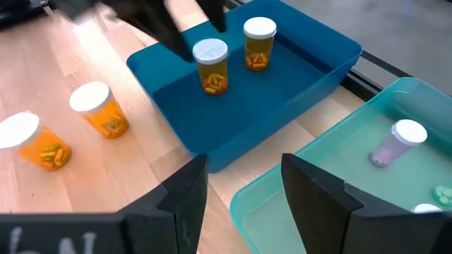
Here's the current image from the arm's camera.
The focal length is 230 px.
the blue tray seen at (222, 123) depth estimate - 31.2 centimeters
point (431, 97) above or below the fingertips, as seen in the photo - above
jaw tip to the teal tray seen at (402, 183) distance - 24.0 centimeters
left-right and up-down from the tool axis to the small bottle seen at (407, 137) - 16.3 centimeters right, 3.0 centimeters down
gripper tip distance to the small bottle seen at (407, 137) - 19.6 centimeters
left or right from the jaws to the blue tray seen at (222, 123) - left
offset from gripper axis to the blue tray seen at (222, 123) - 1.5 centimeters left, 4.9 centimeters down
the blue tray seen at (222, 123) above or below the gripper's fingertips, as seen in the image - above
